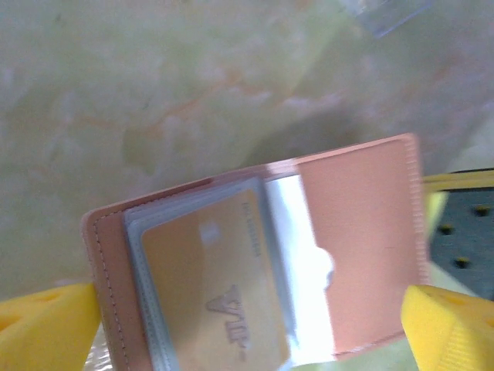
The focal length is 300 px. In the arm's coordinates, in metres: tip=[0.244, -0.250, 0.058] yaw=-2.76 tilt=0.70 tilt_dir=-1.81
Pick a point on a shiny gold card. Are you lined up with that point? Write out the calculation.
Shiny gold card: pixel (208, 286)
Going straight down, the gripper lands at: (232, 270)
Error right in the image ≈ -0.009 m
Error up in the image ≈ -0.004 m
Image right, in the arm's axes = (cos(yaw), sin(yaw)) = (cos(-2.76), sin(-2.76)) = (-0.928, -0.372)
Image up, in the arm's axes = (-sin(yaw), cos(yaw)) = (0.372, -0.928)
Move = error right * image right + error up * image up = -0.009 * (-0.928, -0.372) + (-0.004) * (0.372, -0.928) = (0.007, 0.007) m
Target = tip + move = (0.244, -0.250) + (0.007, 0.007) = (0.251, -0.243) m
Distance to move = sqrt(0.007^2 + 0.007^2) = 0.010 m
Lined up (within 0.02 m)? 0.010 < 0.02, so yes
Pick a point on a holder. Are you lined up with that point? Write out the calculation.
Holder: pixel (363, 232)
Going straight down, the gripper lands at: (232, 270)
Error right in the image ≈ 0.052 m
Error up in the image ≈ 0.014 m
Image right, in the arm's axes = (cos(yaw), sin(yaw)) = (cos(-2.76), sin(-2.76)) = (-0.928, -0.372)
Image up, in the arm's axes = (-sin(yaw), cos(yaw)) = (0.372, -0.928)
Move = error right * image right + error up * image up = 0.052 * (-0.928, -0.372) + 0.014 * (0.372, -0.928) = (-0.043, -0.032) m
Target = tip + move = (0.244, -0.250) + (-0.043, -0.032) = (0.201, -0.282) m
Distance to move = sqrt((-0.043)^2 + (-0.032)^2) = 0.054 m
Lined up (within 0.02 m)? 0.054 >= 0.02, so no
